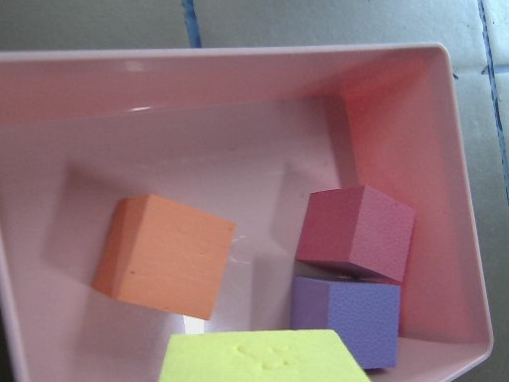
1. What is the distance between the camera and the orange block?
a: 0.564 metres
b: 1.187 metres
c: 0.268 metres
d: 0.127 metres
c
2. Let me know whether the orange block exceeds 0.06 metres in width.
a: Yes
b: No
a
